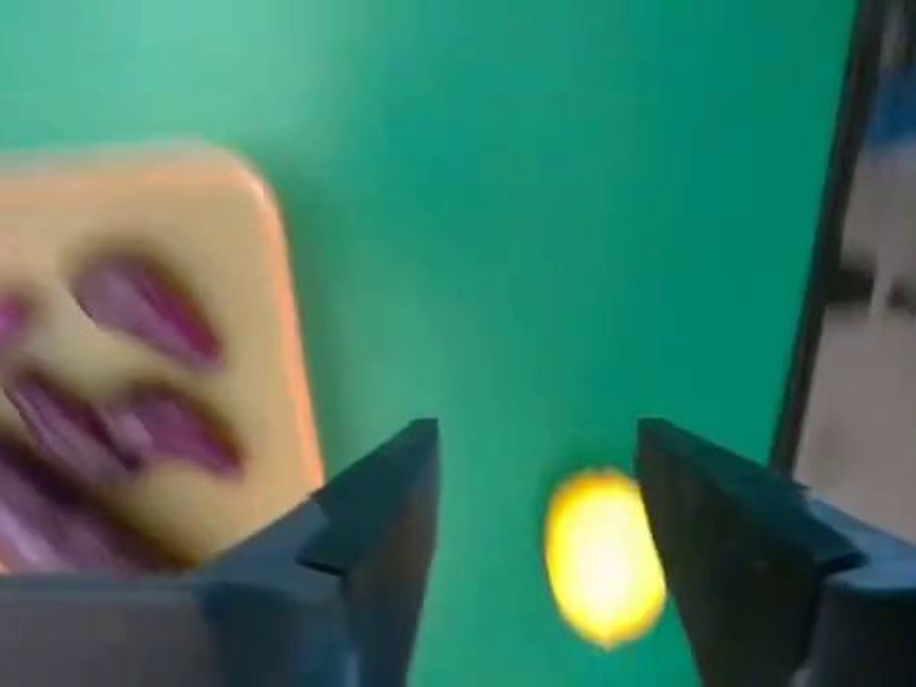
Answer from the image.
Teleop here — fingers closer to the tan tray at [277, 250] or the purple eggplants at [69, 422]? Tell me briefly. It's the tan tray that's closer.
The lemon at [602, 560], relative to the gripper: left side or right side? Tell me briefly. Right, as far as I can tell.
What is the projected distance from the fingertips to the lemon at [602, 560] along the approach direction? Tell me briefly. Roughly 0.110 metres ahead of the tips.
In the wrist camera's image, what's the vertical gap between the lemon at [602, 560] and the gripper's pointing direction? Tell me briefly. Jog 0.111 metres down.
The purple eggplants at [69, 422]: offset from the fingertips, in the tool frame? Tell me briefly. You'd move 0.157 metres left, 0.043 metres down and 0.098 metres forward.
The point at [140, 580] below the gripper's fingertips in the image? Yes.
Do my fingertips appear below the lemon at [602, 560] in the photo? No.
